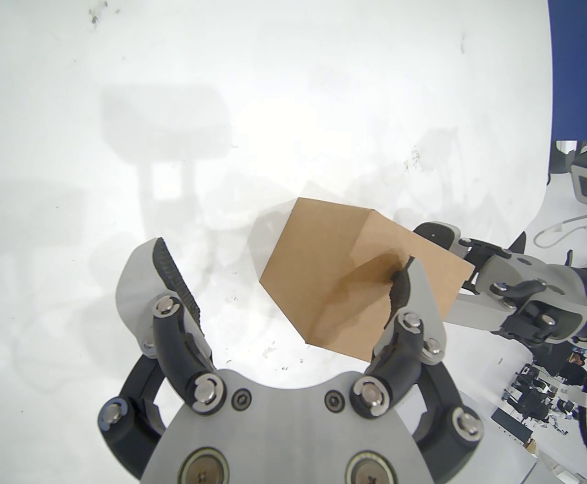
Between the spot at pixel [499, 403] and the spot at pixel [282, 330], the greater distance from the camera belongs to the spot at pixel [499, 403].
From the look of it, the spot at pixel [84, 295] is 134 mm from the camera.
The camera sees the spot at pixel [191, 196] at a depth of 146 mm.
In terms of distance to the camera, between the spot at pixel [310, 302] and the spot at pixel [480, 186] the larger belongs to the spot at pixel [480, 186].
From the lens, the spot at pixel [227, 304] is about 181 mm away.
